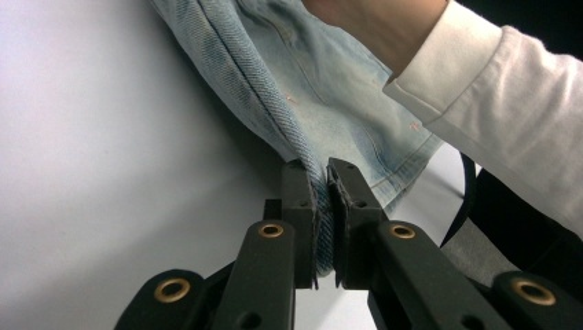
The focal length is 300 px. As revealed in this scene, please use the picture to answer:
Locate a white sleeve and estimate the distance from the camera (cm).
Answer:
(497, 90), 19.5 cm

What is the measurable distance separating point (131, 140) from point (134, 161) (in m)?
0.01

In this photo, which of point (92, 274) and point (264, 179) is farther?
point (264, 179)

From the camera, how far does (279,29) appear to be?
28.4cm

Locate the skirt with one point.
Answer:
[310,83]

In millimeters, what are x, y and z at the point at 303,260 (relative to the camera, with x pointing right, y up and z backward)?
(3, -26, -80)

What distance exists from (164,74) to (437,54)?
194 mm

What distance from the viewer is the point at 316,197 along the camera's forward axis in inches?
4.17

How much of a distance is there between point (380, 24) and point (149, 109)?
166 millimetres

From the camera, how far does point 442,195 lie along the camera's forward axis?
32.8 centimetres

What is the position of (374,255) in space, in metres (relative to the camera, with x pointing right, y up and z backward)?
(0.021, -0.023, -0.077)

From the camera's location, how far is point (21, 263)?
4.76 inches

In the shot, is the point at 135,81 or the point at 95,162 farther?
the point at 135,81

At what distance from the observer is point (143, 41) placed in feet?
0.76

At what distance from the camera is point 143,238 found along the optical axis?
0.493ft

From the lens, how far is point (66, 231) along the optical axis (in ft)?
0.44

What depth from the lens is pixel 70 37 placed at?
0.656 ft

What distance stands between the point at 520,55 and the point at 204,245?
0.755 feet

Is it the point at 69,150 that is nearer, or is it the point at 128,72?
the point at 69,150
